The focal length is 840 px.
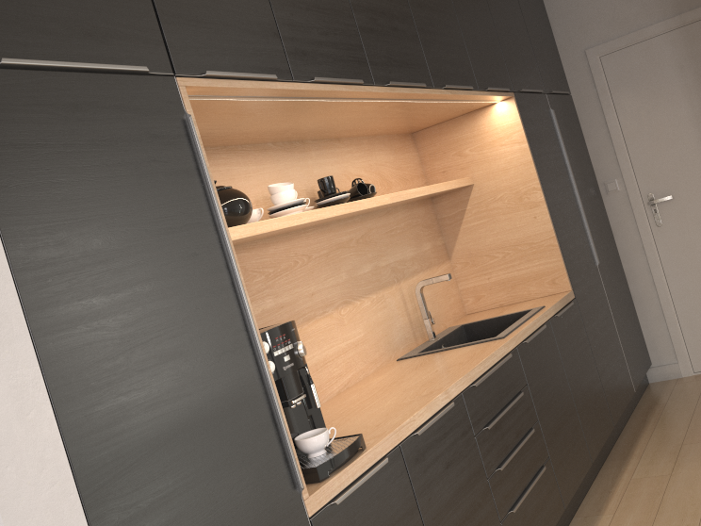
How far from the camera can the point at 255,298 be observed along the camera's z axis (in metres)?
3.00

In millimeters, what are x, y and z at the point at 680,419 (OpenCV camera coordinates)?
(1757, 829, 4454)

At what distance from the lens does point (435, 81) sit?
336 cm

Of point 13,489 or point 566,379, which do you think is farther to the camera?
point 566,379

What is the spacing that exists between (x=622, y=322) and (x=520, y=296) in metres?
0.93

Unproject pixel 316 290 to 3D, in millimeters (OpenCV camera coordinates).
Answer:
(-137, 111, 3337)

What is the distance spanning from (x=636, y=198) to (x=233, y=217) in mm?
3345

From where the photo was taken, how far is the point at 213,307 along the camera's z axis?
1.88m

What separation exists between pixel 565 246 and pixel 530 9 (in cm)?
154

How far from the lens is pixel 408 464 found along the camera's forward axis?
7.99 feet

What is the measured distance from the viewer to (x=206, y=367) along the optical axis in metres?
1.81

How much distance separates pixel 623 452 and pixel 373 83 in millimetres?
2446

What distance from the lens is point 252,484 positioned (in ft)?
6.05

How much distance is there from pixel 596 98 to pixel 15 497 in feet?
15.1

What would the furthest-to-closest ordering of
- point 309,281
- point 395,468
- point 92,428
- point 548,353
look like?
point 548,353 > point 309,281 > point 395,468 > point 92,428

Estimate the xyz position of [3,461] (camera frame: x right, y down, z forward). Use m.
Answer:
(-0.56, 0.32, 1.35)

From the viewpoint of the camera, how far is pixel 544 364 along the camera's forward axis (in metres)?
3.62

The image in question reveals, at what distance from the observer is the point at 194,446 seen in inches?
67.9

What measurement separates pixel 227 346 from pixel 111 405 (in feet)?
1.21

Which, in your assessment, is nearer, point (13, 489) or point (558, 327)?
point (13, 489)

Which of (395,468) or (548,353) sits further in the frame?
(548,353)

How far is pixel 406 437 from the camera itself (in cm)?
248

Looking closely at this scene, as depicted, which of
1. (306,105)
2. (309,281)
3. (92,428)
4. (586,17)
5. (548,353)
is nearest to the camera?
(92,428)
